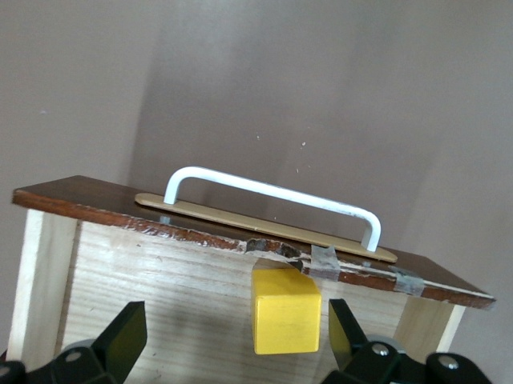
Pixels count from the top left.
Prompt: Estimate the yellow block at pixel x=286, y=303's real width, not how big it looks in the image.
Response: 49 mm

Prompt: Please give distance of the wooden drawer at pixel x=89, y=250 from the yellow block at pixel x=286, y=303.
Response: 165 mm

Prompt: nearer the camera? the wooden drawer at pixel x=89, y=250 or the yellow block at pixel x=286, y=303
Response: the yellow block

